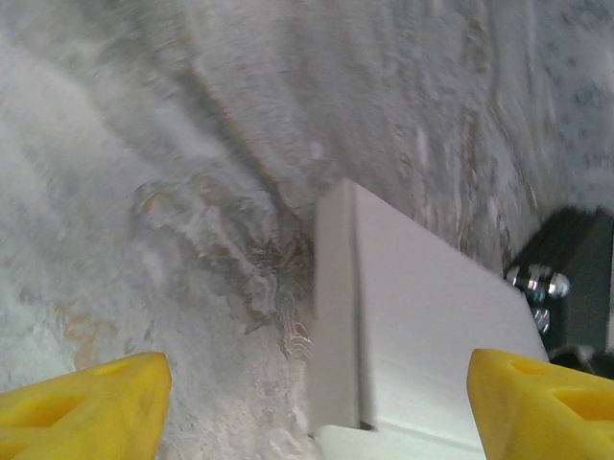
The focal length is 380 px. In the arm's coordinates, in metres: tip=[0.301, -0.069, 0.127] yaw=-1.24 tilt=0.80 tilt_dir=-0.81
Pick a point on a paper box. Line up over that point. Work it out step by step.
Paper box: pixel (422, 326)
Where the gripper would land: (152, 280)
Offset right in the image ~ 0.097 m
Offset up in the image ~ -0.025 m
Image right, in the arm's axes = (cos(yaw), sin(yaw)) = (cos(-1.24), sin(-1.24)) = (0.325, -0.946)
Image up, in the arm's axes = (-sin(yaw), cos(yaw)) = (0.946, 0.325)
Move = offset right * image right + offset up * image up = 0.097 * (0.325, -0.946) + (-0.025) * (0.946, 0.325) = (0.008, -0.100) m
Goal = tip + move = (0.301, -0.069) + (0.008, -0.100) = (0.309, -0.169) m
Distance to move = sqrt(0.008**2 + (-0.100)**2) = 0.100 m
Lined up before the move (within 0.02 m)? 0.100 >= 0.02, so no
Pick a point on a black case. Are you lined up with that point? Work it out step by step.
Black case: pixel (576, 278)
Where the gripper would land: (152, 280)
Offset right in the image ~ 0.427 m
Offset up in the image ~ -0.064 m
Image right, in the arm's axes = (cos(yaw), sin(yaw)) = (cos(-1.24), sin(-1.24)) = (0.325, -0.946)
Image up, in the arm's axes = (-sin(yaw), cos(yaw)) = (0.946, 0.325)
Move = offset right * image right + offset up * image up = 0.427 * (0.325, -0.946) + (-0.064) * (0.946, 0.325) = (0.078, -0.425) m
Goal = tip + move = (0.301, -0.069) + (0.078, -0.425) = (0.379, -0.494) m
Distance to move = sqrt(0.078**2 + (-0.425)**2) = 0.432 m
Lined up (within 0.02 m)? 0.432 >= 0.02, so no
